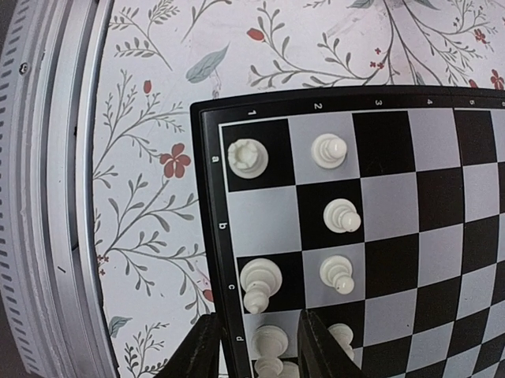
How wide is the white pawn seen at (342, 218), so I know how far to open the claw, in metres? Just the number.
0.017
